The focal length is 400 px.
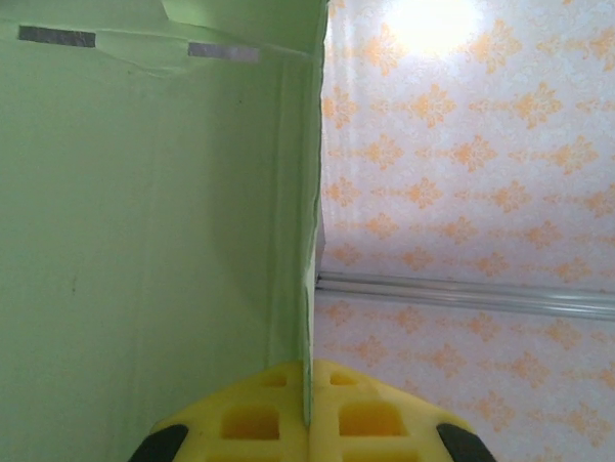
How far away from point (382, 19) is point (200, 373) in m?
0.458

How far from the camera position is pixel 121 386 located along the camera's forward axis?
10.5 centimetres

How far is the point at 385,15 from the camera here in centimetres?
44.9

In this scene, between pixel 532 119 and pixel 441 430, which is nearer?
pixel 441 430

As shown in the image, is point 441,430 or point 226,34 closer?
point 441,430

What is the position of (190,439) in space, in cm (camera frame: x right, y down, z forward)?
(-1.8, 3.2, 6.0)

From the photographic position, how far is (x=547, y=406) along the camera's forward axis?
22.16 inches

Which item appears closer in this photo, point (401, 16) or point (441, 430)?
point (441, 430)

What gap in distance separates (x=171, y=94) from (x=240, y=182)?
0.037 m

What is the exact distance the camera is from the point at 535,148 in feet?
1.703

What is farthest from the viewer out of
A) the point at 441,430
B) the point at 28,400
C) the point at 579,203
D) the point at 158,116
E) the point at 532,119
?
the point at 579,203

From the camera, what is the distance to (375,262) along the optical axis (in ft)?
2.387

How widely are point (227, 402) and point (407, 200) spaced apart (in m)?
0.578

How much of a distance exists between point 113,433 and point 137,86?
100 mm

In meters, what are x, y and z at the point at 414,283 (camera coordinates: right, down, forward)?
(0.195, 0.095, 0.726)

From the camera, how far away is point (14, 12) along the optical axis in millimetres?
114

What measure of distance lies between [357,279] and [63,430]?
67.0cm

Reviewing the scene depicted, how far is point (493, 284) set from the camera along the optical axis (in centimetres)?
70.2

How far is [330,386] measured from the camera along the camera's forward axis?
0.254 feet

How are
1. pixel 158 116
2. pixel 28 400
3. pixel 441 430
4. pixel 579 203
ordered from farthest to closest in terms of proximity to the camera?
pixel 579 203 → pixel 158 116 → pixel 28 400 → pixel 441 430

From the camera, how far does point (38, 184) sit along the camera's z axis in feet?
0.354

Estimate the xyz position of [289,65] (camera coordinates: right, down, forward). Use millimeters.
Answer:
(-6, -56, 135)

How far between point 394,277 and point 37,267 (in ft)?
2.230
